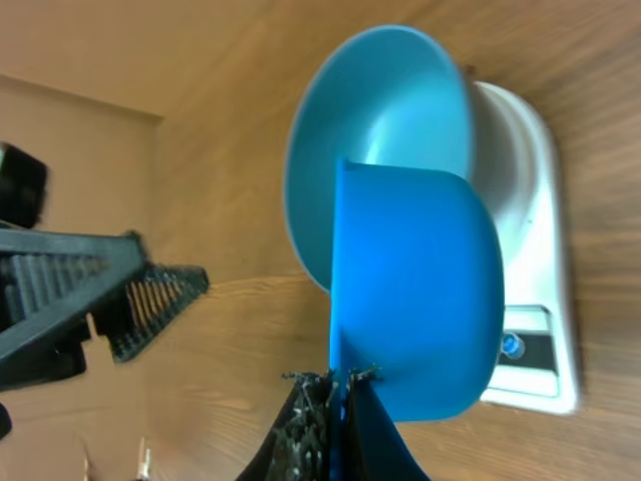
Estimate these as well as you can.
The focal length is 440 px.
Q1. Is a leftward sweep from the image centre the one that risks meeting the scale seen at [516, 182]?
A1. no

Q2. Suppose someone pokes the blue bowl seen at [418, 261] so it slides left in the picture; does it go away from the centre or toward the centre of the frame?
A2. toward the centre

Q3. To centre the scale seen at [516, 182], which direction would be productive to pan, left or right?
A3. right

Q4. In a per-half count of items, which half's total, right or left, does the blue bowl seen at [418, 261] add to?
A4. right

